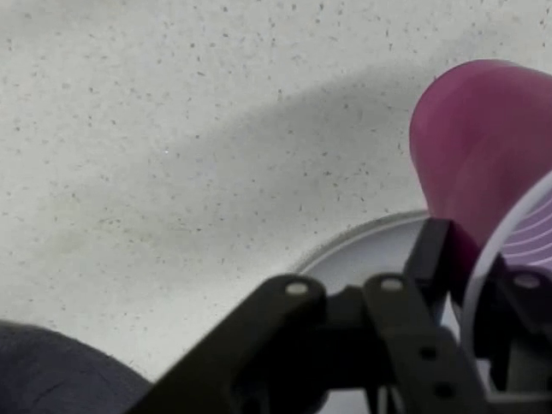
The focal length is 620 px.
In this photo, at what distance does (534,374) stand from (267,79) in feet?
0.823

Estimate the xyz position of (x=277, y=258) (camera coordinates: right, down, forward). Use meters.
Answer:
(0.002, 0.034, 0.409)

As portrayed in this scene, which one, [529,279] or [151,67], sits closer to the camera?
[529,279]

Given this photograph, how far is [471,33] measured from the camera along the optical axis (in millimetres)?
312

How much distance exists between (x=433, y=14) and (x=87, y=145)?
8.00 inches

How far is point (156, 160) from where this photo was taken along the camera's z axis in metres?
0.367

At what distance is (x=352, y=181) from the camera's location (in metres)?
0.370

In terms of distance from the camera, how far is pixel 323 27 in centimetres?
31.4

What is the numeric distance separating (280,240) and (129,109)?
12.2cm

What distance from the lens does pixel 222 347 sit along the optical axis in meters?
0.108

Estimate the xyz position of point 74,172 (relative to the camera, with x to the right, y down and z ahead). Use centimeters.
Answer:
(-11.7, -2.0, 37.5)

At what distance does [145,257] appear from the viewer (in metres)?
0.412

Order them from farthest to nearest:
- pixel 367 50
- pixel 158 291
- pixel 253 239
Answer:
pixel 158 291
pixel 253 239
pixel 367 50

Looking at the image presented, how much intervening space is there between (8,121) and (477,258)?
0.977ft

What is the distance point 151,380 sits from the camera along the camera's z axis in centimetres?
48.4

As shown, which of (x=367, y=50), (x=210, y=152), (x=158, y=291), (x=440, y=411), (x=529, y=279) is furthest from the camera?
(x=158, y=291)

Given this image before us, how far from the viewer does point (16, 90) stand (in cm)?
34.5

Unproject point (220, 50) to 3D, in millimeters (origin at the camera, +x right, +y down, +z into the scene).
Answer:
(-28, -81, 325)

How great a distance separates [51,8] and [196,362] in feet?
0.868

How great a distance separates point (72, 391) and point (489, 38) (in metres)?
0.376

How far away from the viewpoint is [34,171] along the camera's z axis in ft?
1.232

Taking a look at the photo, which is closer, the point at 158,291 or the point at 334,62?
the point at 334,62

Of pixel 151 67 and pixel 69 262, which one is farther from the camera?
pixel 69 262
